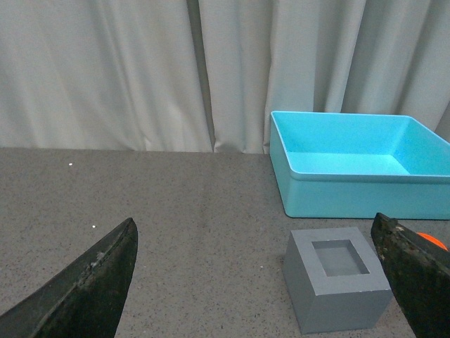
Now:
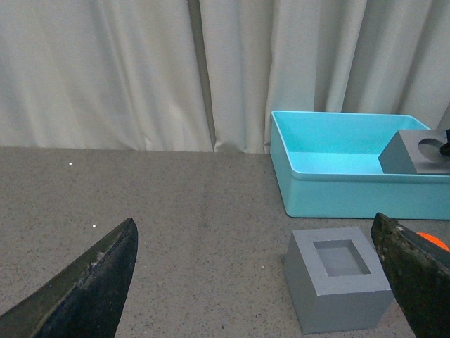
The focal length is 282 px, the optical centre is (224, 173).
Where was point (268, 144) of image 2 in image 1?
[267, 145]
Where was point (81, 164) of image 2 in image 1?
[81, 164]
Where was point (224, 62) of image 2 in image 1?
[223, 63]
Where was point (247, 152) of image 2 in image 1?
[246, 152]
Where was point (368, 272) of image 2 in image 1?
[367, 272]
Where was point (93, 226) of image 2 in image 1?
[93, 226]
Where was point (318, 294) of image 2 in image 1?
[316, 294]
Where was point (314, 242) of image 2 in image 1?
[313, 242]
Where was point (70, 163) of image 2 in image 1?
[70, 164]
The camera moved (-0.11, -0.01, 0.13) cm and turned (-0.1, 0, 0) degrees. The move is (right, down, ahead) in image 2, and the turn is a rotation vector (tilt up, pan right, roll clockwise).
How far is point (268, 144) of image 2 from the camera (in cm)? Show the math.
In image 1: (267, 145)
Lens distortion: small
Corrected for the turn = (267, 145) rotated by (0.1, 0, 0) degrees = (267, 145)
Shift in x = 267 - 268 = -1 px, too small to triangulate
Depth: about 66.6 cm
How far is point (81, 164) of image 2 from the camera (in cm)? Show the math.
In image 1: (81, 164)
Lens distortion: small
Corrected for the turn = (81, 164) rotated by (0.1, 0, 0) degrees = (81, 164)
Shift in x = 81 - 81 = 0 px, too small to triangulate
Depth: about 61.4 cm
